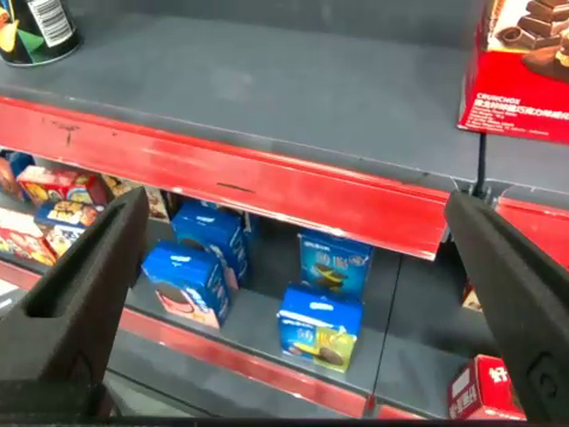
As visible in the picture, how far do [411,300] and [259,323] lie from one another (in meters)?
0.24

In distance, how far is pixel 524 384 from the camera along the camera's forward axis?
0.09 metres

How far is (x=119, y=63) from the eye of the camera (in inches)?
11.98

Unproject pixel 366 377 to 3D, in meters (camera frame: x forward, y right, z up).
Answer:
(0.550, 0.117, -0.233)

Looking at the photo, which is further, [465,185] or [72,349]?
[465,185]

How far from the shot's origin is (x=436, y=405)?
52.3 centimetres

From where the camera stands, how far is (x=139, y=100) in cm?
27.1

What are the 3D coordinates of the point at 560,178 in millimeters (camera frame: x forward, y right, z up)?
(206, 145, 18)

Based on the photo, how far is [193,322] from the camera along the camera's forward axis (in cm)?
58.6

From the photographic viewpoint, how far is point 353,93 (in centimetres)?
26.5

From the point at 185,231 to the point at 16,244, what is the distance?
0.33m

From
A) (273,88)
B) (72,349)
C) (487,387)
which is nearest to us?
(72,349)

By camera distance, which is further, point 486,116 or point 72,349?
point 486,116

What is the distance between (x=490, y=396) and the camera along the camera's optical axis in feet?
1.38

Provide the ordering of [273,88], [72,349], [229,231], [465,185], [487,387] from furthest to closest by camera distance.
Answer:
[229,231]
[487,387]
[273,88]
[465,185]
[72,349]

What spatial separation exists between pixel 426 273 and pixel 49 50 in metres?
0.59

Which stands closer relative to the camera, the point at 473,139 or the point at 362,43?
the point at 473,139

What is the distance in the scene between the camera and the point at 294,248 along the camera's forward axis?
26.82 inches

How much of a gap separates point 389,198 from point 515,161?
0.07 metres

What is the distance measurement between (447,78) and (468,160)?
82 mm

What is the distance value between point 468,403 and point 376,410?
0.445 feet

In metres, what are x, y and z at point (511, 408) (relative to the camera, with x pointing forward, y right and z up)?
(0.411, 0.239, -0.206)

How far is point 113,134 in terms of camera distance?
0.26 meters
